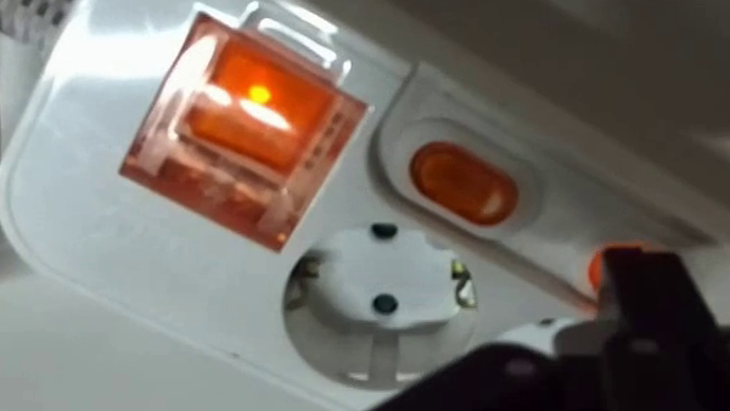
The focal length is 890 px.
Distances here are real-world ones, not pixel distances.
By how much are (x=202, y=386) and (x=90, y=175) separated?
0.088 meters

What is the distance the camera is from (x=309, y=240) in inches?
6.90

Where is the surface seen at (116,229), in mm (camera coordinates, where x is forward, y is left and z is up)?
(175, 46, -4)

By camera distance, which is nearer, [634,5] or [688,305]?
[688,305]

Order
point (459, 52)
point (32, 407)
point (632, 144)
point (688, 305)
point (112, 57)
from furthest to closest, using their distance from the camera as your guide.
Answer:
point (32, 407) > point (632, 144) > point (459, 52) > point (112, 57) > point (688, 305)

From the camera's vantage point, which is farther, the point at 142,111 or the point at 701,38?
the point at 701,38

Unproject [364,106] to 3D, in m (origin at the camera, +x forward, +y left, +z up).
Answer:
(0.163, 0.000, 0.018)

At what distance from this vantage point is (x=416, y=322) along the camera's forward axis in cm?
20.0

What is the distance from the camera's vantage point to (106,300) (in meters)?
0.182

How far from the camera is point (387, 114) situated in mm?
164

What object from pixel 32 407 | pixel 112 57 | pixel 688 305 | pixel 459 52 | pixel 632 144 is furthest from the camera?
pixel 32 407

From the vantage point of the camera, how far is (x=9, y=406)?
0.247 m

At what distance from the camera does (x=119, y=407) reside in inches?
9.65

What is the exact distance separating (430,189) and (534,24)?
0.051 meters

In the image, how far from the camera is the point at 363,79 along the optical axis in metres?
0.161

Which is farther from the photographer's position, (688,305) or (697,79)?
(697,79)

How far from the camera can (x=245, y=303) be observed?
0.181 metres

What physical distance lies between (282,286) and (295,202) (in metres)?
0.018

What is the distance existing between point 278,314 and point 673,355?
8.5 centimetres

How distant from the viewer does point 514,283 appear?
0.177 meters

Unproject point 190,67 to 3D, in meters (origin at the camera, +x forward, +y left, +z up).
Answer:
(0.162, 0.030, 0.024)
